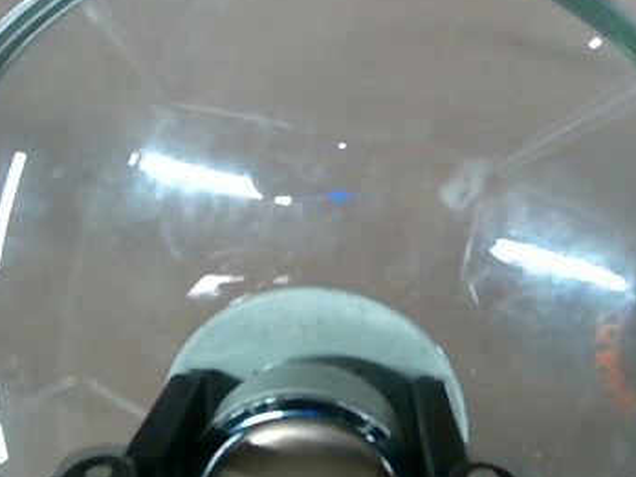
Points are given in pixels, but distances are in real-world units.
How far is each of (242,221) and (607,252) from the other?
0.183m

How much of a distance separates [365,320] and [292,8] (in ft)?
0.669

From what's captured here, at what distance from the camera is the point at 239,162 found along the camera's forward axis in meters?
0.354

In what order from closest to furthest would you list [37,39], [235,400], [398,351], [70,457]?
1. [235,400]
2. [398,351]
3. [37,39]
4. [70,457]

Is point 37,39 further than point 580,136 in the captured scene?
No

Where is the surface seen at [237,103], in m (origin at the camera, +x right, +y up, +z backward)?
(-0.039, 0.066, -0.344)

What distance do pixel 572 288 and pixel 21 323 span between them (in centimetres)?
26.9

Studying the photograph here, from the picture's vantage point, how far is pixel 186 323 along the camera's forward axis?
0.367 m

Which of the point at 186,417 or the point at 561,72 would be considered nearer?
the point at 186,417

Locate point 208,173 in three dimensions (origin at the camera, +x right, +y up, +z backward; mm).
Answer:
(-54, 33, -355)

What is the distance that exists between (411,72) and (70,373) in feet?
0.736

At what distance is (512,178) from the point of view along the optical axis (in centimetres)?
35.1

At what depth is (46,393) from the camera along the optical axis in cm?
35.7

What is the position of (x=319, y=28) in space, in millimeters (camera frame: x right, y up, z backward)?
(1, 101, -335)

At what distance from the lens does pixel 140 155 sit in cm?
34.4

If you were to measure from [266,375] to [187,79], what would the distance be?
0.716 ft

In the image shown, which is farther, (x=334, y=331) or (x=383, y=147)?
(x=383, y=147)

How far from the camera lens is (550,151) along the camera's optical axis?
34.5 cm

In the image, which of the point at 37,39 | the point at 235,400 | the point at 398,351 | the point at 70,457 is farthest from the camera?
the point at 70,457

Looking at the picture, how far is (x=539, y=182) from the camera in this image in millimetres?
349

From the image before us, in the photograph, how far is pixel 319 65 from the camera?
13.39 inches

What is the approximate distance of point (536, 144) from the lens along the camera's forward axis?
1.132 ft

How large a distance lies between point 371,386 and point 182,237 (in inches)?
8.51
